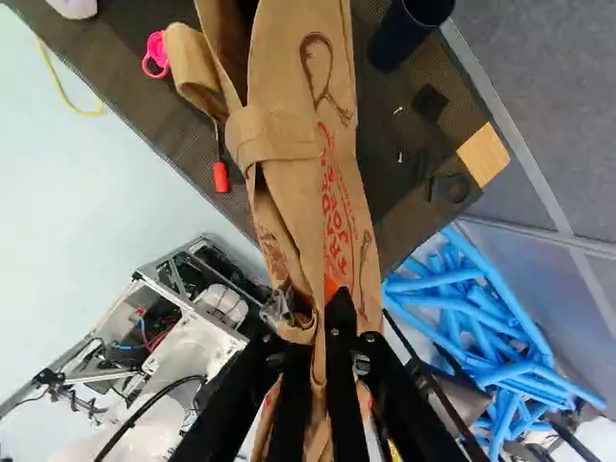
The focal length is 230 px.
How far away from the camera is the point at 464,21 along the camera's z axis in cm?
44.1

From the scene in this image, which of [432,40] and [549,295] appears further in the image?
[549,295]

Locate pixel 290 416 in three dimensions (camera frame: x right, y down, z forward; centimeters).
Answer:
(-1.1, 6.8, 8.8)

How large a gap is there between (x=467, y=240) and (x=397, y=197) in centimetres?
83.9

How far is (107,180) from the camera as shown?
1079mm

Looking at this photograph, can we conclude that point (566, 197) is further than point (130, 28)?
Yes

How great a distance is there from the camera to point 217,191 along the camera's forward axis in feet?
1.66

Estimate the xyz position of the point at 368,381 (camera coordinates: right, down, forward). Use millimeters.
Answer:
(27, 77, 124)

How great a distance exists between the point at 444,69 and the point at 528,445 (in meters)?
2.33

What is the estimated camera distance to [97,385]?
0.72 metres

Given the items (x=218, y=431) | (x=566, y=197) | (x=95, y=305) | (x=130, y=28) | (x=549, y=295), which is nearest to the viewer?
(x=218, y=431)

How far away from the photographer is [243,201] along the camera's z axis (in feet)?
1.74

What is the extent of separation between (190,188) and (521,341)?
6.715 ft

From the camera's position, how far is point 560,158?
0.47 m

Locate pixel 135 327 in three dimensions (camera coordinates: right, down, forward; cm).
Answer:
(-59.3, 28.5, 73.8)

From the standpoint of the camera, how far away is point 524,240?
77.3 centimetres

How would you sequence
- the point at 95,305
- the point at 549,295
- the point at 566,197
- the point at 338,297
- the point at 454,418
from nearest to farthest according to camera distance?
the point at 338,297, the point at 566,197, the point at 454,418, the point at 549,295, the point at 95,305

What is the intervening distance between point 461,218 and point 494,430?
1.32 metres

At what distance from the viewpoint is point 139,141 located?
1051 millimetres

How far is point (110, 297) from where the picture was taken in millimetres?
1210

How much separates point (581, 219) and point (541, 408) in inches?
58.18

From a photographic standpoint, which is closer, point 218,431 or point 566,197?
point 218,431

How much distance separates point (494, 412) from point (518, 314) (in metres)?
0.71
